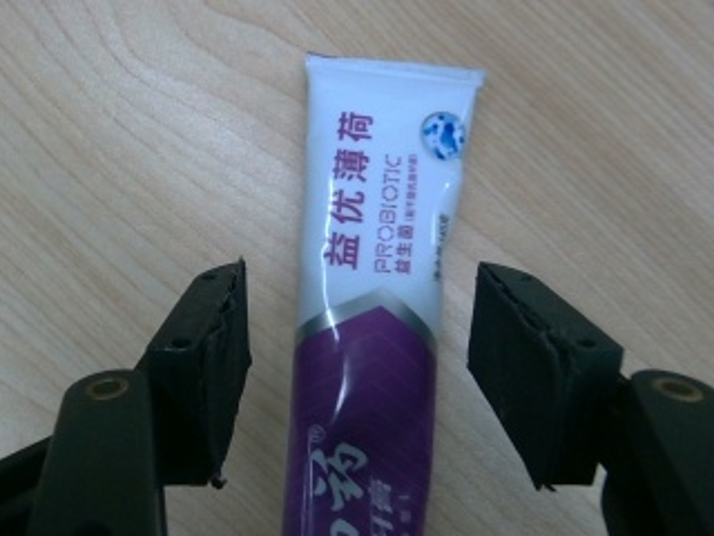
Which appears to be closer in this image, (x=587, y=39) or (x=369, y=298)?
(x=369, y=298)

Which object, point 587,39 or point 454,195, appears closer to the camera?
point 454,195

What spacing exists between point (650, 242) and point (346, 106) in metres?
0.090

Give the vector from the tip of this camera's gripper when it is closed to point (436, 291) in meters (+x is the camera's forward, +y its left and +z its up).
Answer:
(0.002, -0.018, 0.003)

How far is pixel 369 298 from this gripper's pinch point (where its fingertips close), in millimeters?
5

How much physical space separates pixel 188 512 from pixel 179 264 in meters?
0.062

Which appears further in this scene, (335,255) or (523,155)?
(523,155)

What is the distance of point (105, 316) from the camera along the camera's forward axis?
120 mm

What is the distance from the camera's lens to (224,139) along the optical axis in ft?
0.420

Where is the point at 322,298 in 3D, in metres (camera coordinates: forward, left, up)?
(0.109, 0.008, -0.007)

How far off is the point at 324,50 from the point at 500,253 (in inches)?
2.90

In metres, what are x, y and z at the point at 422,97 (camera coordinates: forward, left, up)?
(0.122, -0.016, 0.042)

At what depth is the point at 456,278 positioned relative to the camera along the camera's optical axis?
5.14 inches

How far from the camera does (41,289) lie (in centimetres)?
11.9

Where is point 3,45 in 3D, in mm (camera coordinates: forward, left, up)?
(125, 97, 61)

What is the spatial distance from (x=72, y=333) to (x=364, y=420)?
0.254ft

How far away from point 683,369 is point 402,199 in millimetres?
89

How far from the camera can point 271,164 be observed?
12.9cm

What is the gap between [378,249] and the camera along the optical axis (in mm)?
112

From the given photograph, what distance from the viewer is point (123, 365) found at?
0.390 ft

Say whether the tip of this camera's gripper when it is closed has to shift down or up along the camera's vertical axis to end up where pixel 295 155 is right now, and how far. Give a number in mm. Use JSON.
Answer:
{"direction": "up", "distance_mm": 39}

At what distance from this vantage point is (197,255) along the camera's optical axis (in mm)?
124

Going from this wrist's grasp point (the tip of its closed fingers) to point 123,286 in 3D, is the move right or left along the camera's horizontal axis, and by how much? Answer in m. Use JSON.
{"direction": "left", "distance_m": 0.061}

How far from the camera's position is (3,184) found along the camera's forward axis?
121 millimetres

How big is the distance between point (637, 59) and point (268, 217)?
0.114 m
